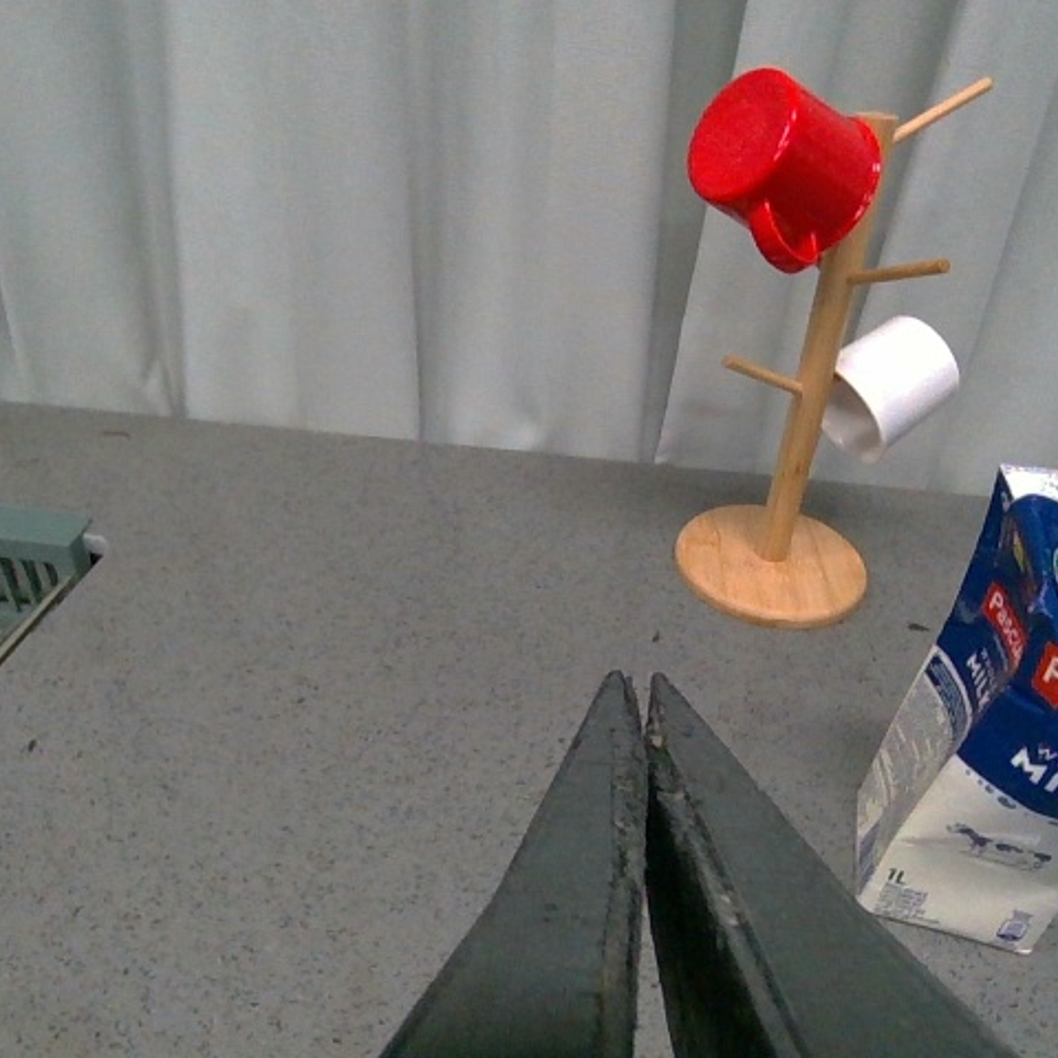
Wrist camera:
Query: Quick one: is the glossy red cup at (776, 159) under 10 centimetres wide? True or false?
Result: true
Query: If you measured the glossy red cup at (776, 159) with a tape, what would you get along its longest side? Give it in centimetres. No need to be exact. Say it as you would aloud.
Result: nine centimetres
